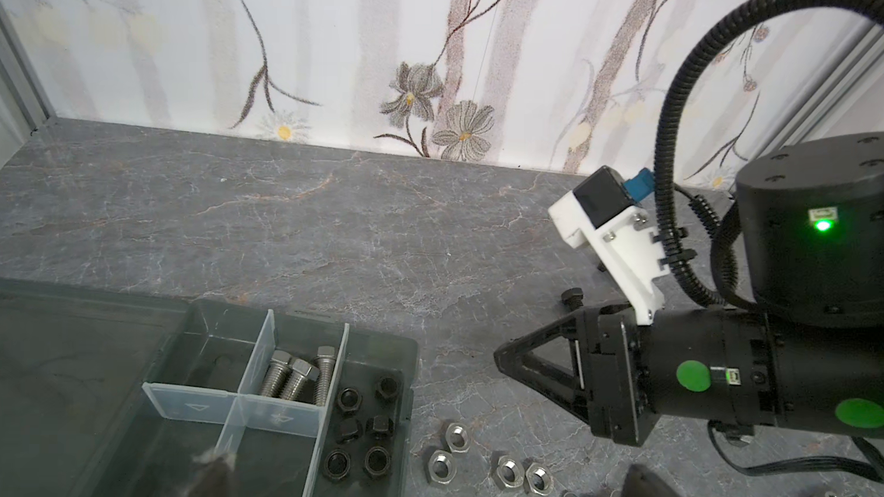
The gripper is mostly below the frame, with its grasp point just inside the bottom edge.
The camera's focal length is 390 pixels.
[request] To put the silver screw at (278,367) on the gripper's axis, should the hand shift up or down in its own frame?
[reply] down
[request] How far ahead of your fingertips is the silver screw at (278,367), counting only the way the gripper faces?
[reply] 201 mm
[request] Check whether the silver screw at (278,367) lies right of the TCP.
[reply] no
